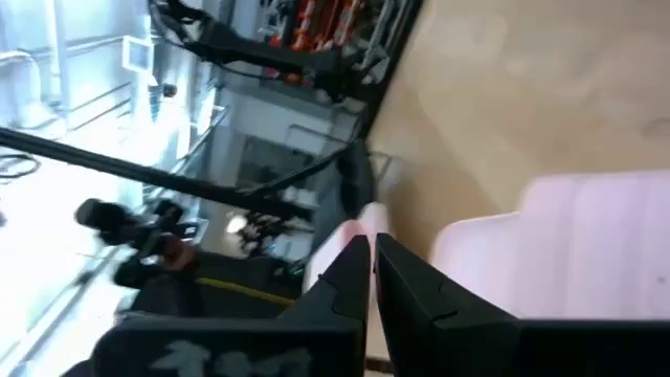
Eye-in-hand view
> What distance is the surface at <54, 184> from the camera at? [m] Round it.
2.86 metres.
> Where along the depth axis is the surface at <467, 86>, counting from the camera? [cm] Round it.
40 centimetres.
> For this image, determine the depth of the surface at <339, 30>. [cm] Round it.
209 centimetres.
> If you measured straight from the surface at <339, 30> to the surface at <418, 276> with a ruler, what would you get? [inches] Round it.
89 inches.
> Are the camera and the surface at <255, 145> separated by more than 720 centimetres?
No.
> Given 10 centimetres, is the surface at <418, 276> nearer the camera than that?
Yes.
